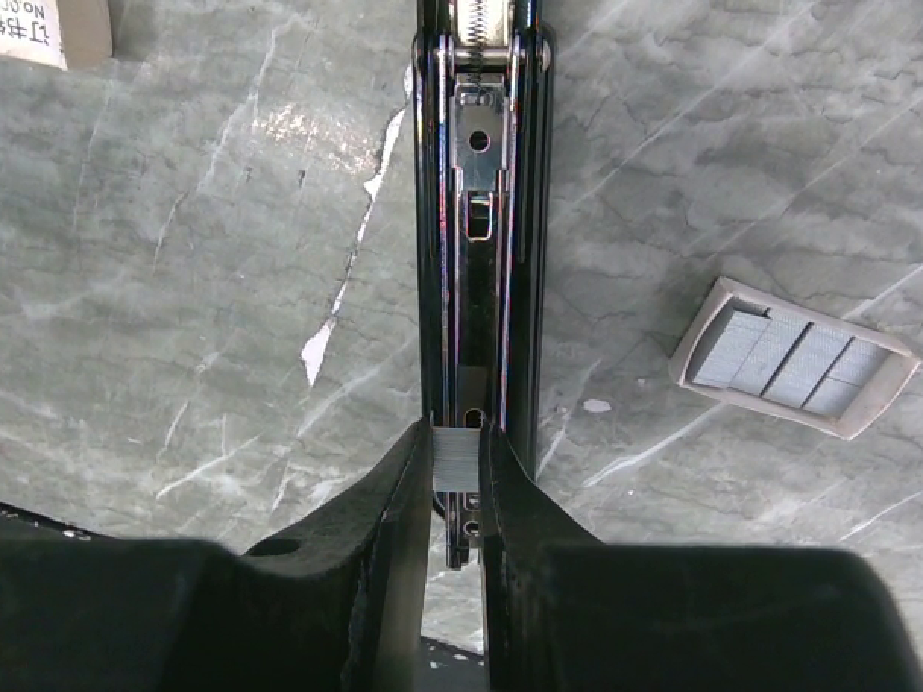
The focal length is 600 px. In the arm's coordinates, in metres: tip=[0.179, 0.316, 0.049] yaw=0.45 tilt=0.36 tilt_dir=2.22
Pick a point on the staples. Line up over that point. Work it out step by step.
Staples: at (454, 463)
Spot straight below the gripper: (456, 435)
Error right in the picture ~ 0.000 m
Error up in the picture ~ -0.005 m
Picture right, in the arm's axes = (cos(yaw), sin(yaw)) = (cos(0.45), sin(0.45)) = (0.900, 0.435)
Picture up, in the arm's axes = (-sin(yaw), cos(yaw)) = (-0.435, 0.900)
Move = error right * picture right + error up * picture up = 0.000 * (0.900, 0.435) + (-0.005) * (-0.435, 0.900) = (0.002, -0.005) m
Goal = tip + move = (0.179, 0.316) + (0.002, -0.005) = (0.181, 0.311) m
Distance to move = sqrt(0.002**2 + (-0.005)**2) = 0.005 m
Lined up already (within 0.02 m)? 0.005 < 0.02, so yes
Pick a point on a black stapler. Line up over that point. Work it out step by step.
Black stapler: at (481, 243)
Spot straight below the gripper: (456, 435)
Error right in the picture ~ 0.006 m
Error up in the picture ~ 0.045 m
Picture right, in the arm's axes = (cos(yaw), sin(yaw)) = (cos(0.45), sin(0.45)) = (0.900, 0.435)
Picture up, in the arm's axes = (-sin(yaw), cos(yaw)) = (-0.435, 0.900)
Move = error right * picture right + error up * picture up = 0.006 * (0.900, 0.435) + 0.045 * (-0.435, 0.900) = (-0.014, 0.043) m
Goal = tip + move = (0.179, 0.316) + (-0.014, 0.043) = (0.165, 0.359) m
Distance to move = sqrt((-0.014)**2 + 0.043**2) = 0.045 m
Lined up already (within 0.02 m)? 0.045 >= 0.02, so no
